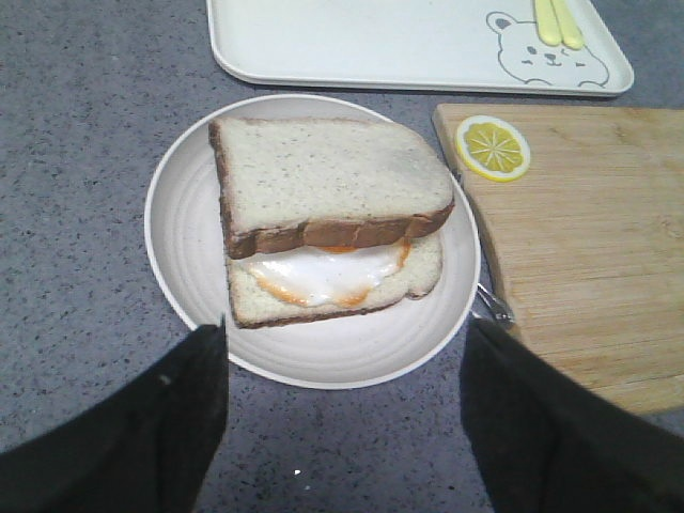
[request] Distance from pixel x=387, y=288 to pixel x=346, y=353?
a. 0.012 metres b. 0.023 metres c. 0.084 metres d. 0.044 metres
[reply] d. 0.044 metres
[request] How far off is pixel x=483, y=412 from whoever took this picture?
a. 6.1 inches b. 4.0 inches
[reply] b. 4.0 inches
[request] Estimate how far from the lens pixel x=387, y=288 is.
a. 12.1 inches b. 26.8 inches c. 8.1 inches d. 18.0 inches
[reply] a. 12.1 inches
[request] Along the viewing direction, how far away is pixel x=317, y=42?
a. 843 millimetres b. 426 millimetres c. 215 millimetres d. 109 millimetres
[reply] b. 426 millimetres
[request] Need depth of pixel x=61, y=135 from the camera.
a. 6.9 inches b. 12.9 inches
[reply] b. 12.9 inches
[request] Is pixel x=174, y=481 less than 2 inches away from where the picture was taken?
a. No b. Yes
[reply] a. No
